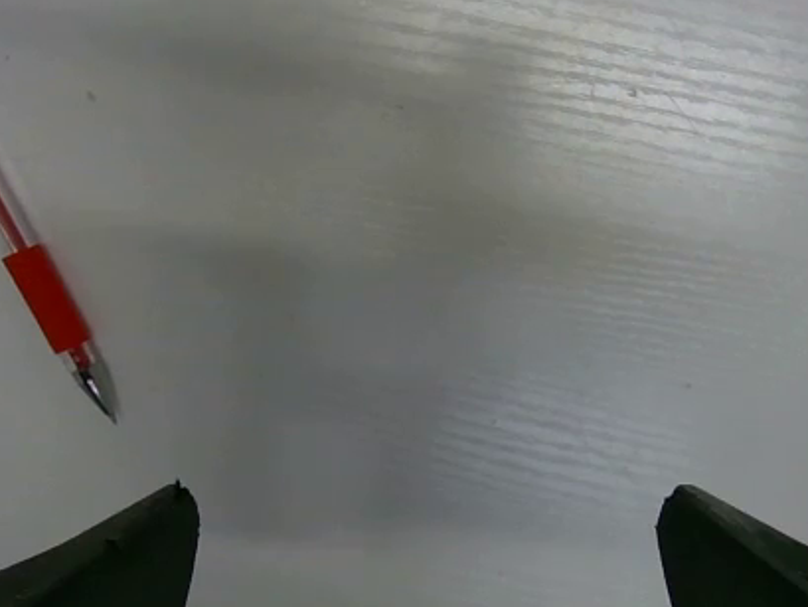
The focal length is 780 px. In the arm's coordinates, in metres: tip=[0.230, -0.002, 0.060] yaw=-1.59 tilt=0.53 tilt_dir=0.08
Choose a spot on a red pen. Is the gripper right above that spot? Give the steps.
Red pen: at (28, 261)
Where the gripper would land: (445, 373)
Gap right in the picture ≈ -0.114 m
Gap up in the picture ≈ 0.034 m
Picture right, in the arm's axes = (cos(yaw), sin(yaw)) = (cos(-1.59), sin(-1.59)) = (-0.019, -1.000)
Picture up, in the arm's axes = (-sin(yaw), cos(yaw)) = (1.000, -0.019)
Move = gap right × picture right + gap up × picture up = -0.114 × (-0.019, -1.000) + 0.034 × (1.000, -0.019) = (0.036, 0.113) m
New position = tip + move = (0.230, -0.002) + (0.036, 0.113) = (0.266, 0.111) m
Length of the move = √(0.036² + 0.113²) = 0.119 m
Lined up (within 0.02 m)? 0.119 ≥ 0.02, so no
